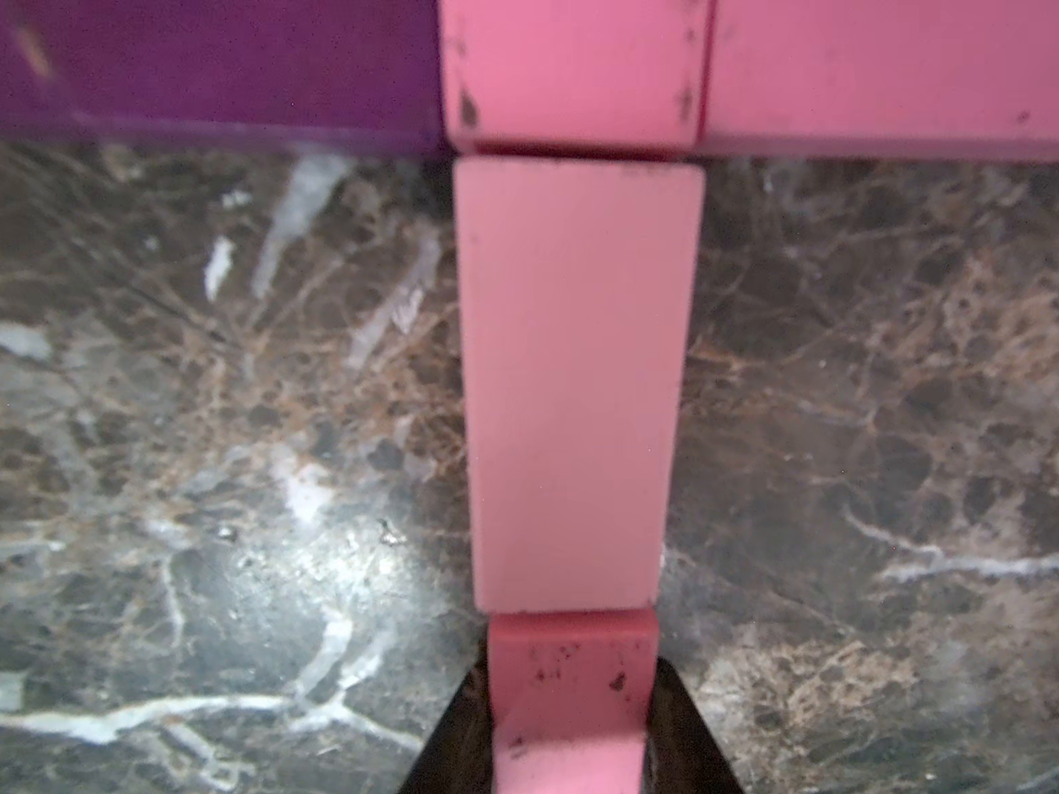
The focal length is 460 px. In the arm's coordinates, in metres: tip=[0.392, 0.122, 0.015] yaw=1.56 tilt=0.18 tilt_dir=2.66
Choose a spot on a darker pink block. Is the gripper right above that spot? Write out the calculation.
Darker pink block: pixel (568, 741)
Going straight down, the gripper lands at: (568, 680)
Offset right in the image ≈ -0.001 m
Offset up in the image ≈ 0.000 m
Image right, in the arm's axes = (cos(yaw), sin(yaw)) = (cos(1.56), sin(1.56)) = (0.011, 1.000)
Image up, in the arm's axes = (-sin(yaw), cos(yaw)) = (-1.000, 0.011)
Move = offset right × image right + offset up × image up = -0.001 × (0.011, 1.000) + 0.000 × (-1.000, 0.011) = (0.000, -0.001) m
Goal = tip + move = (0.392, 0.122) + (0.000, -0.001) = (0.392, 0.121) m
Distance to move = √(0.000² + (-0.001)²) = 0.001 m
Lined up (within 0.02 m)? 0.001 < 0.02, so yes
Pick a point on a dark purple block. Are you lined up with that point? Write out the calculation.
Dark purple block: pixel (188, 64)
Going straight down, the gripper lands at: (568, 680)
Offset right in the image ≈ -0.043 m
Offset up in the image ≈ 0.095 m
Image right, in the arm's axes = (cos(yaw), sin(yaw)) = (cos(1.56), sin(1.56)) = (0.011, 1.000)
Image up, in the arm's axes = (-sin(yaw), cos(yaw)) = (-1.000, 0.011)
Move = offset right × image right + offset up × image up = -0.043 × (0.011, 1.000) + 0.095 × (-1.000, 0.011) = (-0.095, -0.042) m
Goal = tip + move = (0.392, 0.122) + (-0.095, -0.042) = (0.297, 0.080) m
Distance to move = √((-0.095)² + (-0.042)²) = 0.104 m
Lined up (within 0.02 m)? 0.104 ≥ 0.02, so no
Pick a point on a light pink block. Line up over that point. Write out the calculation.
Light pink block: pixel (571, 381)
Going straight down, the gripper lands at: (568, 680)
Offset right in the image ≈ -0.002 m
Offset up in the image ≈ 0.063 m
Image right, in the arm's axes = (cos(yaw), sin(yaw)) = (cos(1.56), sin(1.56)) = (0.011, 1.000)
Image up, in the arm's axes = (-sin(yaw), cos(yaw)) = (-1.000, 0.011)
Move = offset right × image right + offset up × image up = -0.002 × (0.011, 1.000) + 0.063 × (-1.000, 0.011) = (-0.063, -0.001) m
Goal = tip + move = (0.392, 0.122) + (-0.063, -0.001) = (0.329, 0.121) m
Distance to move = √((-0.063)² + (-0.001)²) = 0.063 m
Lined up before moving (within 0.02 m)? 0.063 ≥ 0.02, so no
